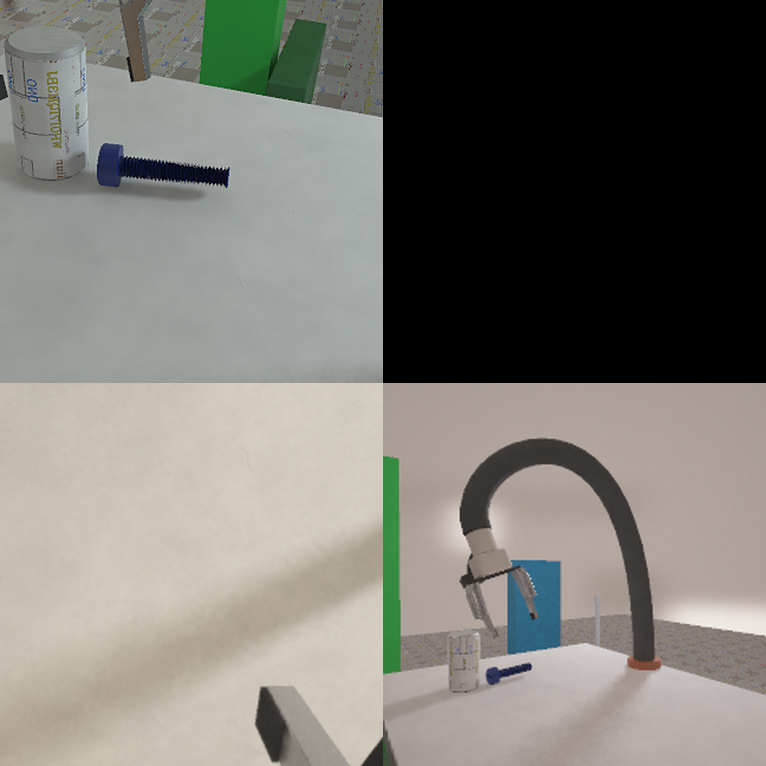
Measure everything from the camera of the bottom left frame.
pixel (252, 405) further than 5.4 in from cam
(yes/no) yes
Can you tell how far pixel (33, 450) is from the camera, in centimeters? 23.3 cm
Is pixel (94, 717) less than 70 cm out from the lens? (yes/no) yes
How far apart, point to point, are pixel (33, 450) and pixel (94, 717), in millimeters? 229 mm
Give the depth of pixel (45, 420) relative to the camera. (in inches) 8.9 in
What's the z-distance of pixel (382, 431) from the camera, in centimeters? 32.3 cm
